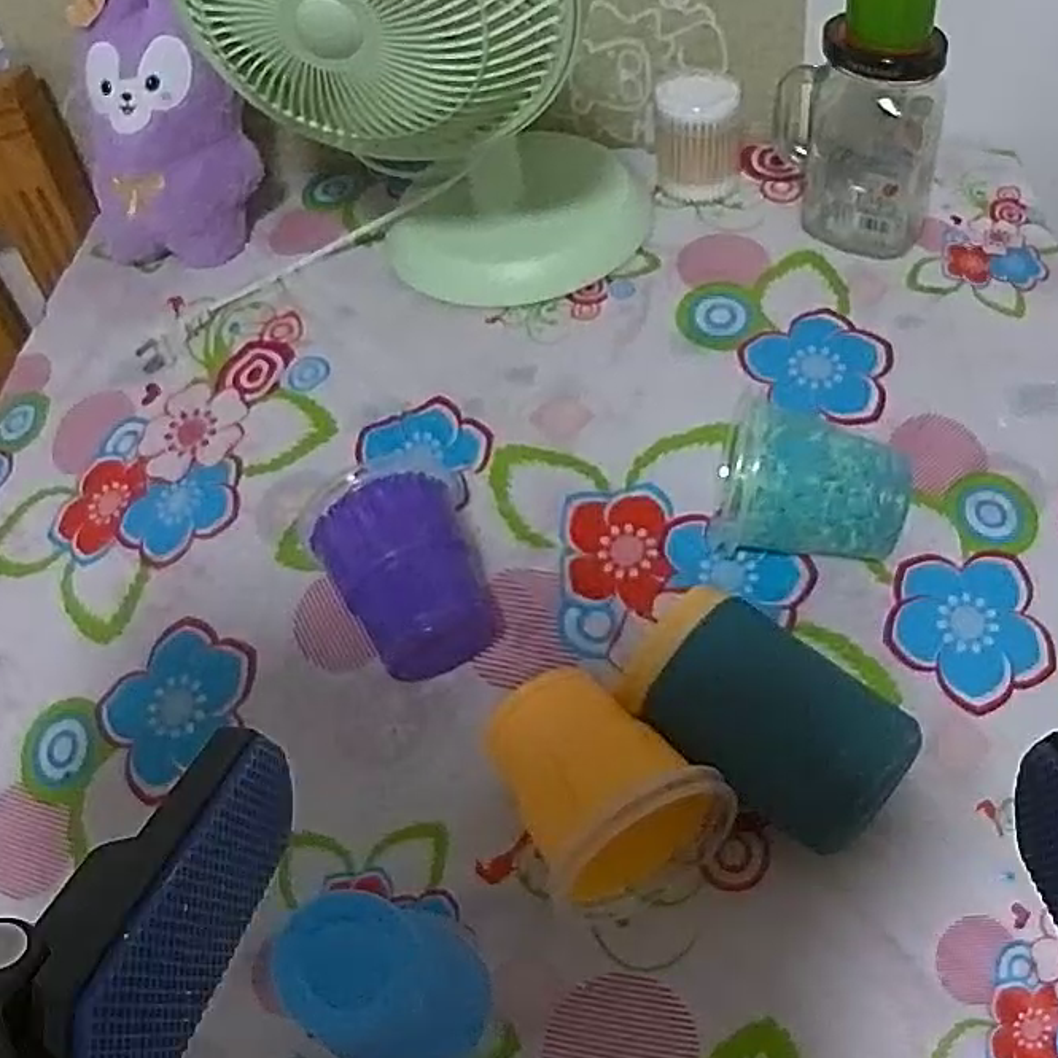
Input: Is it accurate to tell a viewer of this photo that the orange cup at (619, 810) sits on the left side of the blue cup at (381, 982)?
Output: no
Input: If the arm must stay on the far side of the purple cup at (388, 543) from the orange cup at (619, 810), which side of the purple cup at (388, 543) should it be on, right or left?
Output: left
